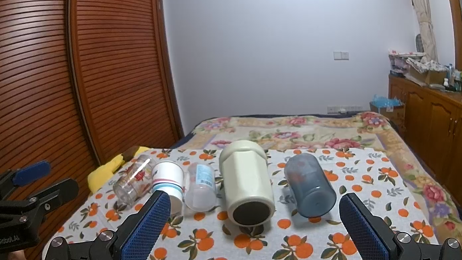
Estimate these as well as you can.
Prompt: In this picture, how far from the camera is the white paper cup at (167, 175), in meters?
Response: I'd say 0.338 m.

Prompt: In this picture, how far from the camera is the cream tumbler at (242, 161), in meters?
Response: I'd say 0.323 m.

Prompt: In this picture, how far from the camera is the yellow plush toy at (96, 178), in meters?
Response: I'd say 0.547 m.

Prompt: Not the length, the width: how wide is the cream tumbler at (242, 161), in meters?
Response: My estimate is 0.070 m.

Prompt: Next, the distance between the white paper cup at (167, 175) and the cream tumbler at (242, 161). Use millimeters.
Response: I'd say 142 mm.

